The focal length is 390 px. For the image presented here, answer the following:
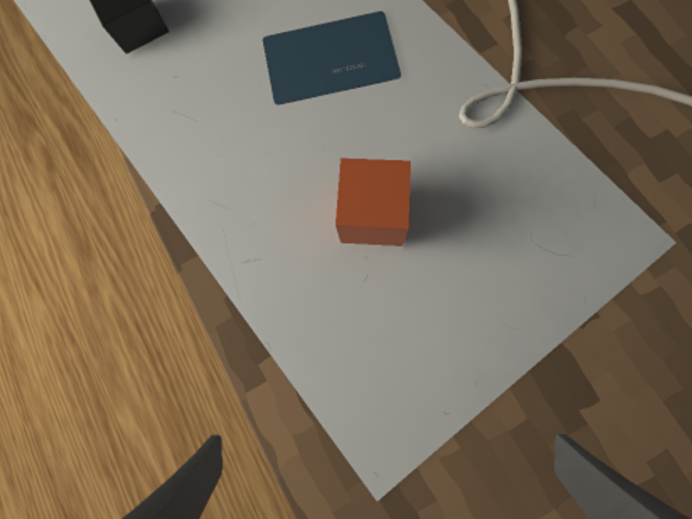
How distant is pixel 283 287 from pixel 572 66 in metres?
0.234

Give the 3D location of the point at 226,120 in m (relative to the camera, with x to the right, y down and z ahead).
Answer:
(-0.079, -0.092, 0.257)

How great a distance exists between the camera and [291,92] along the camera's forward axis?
258 mm

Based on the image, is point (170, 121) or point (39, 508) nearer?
point (170, 121)

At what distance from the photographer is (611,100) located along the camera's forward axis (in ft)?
0.800

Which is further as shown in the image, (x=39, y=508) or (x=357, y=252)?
(x=39, y=508)

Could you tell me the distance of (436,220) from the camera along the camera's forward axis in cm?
23.4

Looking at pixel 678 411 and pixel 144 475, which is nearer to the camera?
pixel 678 411

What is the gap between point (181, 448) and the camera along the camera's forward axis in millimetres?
898

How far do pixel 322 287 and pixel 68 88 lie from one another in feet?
4.241

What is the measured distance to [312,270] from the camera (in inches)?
9.15

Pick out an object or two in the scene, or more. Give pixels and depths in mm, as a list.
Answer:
- card (330,57): 261 mm
- cube (373,201): 200 mm
- block (128,18): 252 mm

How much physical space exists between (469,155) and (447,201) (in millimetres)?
34

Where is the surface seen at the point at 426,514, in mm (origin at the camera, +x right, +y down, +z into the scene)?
(42, 134, 202)

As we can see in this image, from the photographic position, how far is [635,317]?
21.6cm

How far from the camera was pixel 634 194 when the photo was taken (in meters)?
0.231

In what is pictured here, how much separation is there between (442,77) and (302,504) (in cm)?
27.0

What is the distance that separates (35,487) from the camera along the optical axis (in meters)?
0.900
